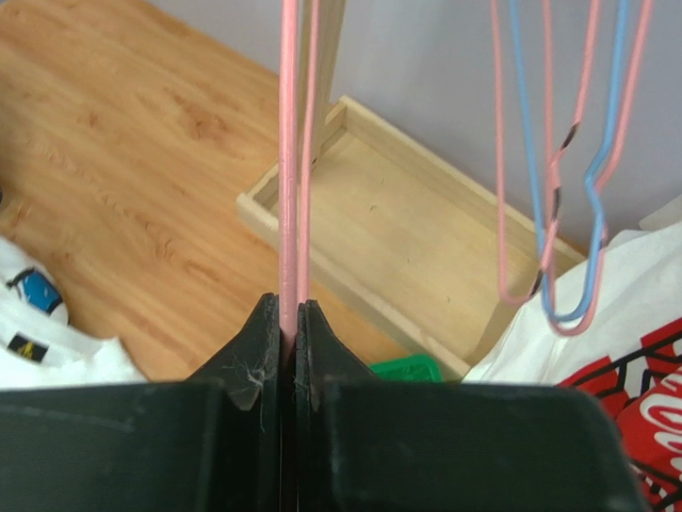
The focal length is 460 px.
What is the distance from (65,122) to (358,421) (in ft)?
2.520

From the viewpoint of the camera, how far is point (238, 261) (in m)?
0.605

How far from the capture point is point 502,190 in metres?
0.653

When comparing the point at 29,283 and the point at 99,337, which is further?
the point at 99,337

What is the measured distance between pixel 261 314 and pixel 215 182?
0.560 metres

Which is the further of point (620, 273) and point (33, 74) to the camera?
point (33, 74)

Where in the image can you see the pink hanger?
(285, 160)

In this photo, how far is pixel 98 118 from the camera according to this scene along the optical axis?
65.6 cm

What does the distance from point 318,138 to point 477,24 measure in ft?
0.726

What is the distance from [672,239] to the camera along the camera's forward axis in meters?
0.468

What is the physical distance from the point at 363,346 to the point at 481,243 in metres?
0.227

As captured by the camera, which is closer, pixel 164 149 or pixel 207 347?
pixel 207 347

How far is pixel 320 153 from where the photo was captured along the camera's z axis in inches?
26.92

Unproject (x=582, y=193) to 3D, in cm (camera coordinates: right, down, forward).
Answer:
(30.8, -8.0, 62.1)

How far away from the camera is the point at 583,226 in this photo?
0.663m

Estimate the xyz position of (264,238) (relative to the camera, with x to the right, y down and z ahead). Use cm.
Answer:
(-10.5, -2.4, 61.7)

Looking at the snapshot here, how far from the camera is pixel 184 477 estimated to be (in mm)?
30

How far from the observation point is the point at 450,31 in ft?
1.761
